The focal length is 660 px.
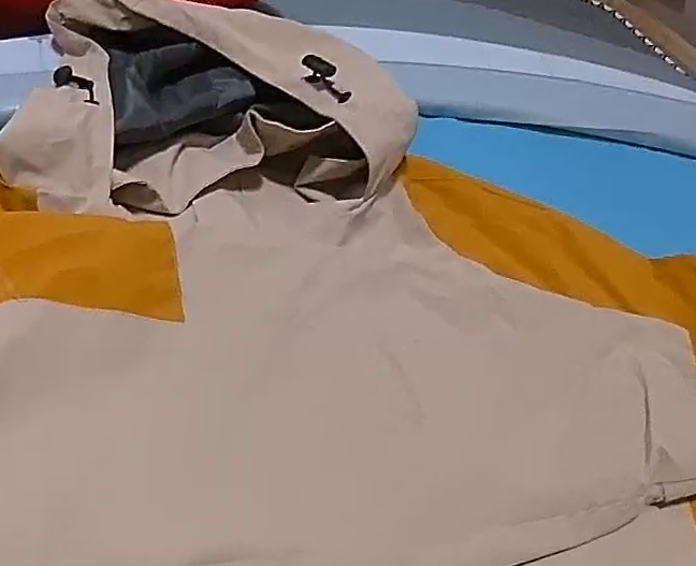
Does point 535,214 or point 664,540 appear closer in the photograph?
point 664,540

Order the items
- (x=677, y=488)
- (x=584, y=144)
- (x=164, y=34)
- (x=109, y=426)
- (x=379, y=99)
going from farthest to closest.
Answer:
(x=584, y=144), (x=164, y=34), (x=379, y=99), (x=677, y=488), (x=109, y=426)

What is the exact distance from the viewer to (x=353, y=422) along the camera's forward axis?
27.7 centimetres

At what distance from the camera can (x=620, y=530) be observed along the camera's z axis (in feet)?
0.918

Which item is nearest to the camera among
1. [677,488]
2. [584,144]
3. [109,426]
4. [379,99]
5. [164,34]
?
[109,426]

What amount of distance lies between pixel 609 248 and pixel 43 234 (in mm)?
371

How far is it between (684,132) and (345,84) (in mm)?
534

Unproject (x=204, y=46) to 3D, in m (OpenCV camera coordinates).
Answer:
(-0.090, -0.173, 0.445)

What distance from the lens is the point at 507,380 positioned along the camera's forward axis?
0.326 metres

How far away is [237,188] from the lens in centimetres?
37.5

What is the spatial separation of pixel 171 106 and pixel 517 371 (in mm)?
244

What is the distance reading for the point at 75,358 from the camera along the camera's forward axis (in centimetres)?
25.5

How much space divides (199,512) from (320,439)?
62mm

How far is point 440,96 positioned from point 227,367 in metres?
0.377

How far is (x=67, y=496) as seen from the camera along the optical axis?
0.697ft

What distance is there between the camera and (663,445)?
32.6cm

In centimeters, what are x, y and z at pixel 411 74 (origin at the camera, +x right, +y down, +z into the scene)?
(6.5, -19.0, 58.0)

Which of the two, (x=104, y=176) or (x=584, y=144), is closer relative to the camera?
(x=104, y=176)

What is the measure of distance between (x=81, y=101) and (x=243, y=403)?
0.204m

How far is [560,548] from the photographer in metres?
0.261

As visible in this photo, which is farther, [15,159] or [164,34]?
[164,34]

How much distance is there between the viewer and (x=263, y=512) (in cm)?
23.4

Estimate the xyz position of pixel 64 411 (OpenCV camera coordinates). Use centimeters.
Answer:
(-11.0, 4.8, 23.6)
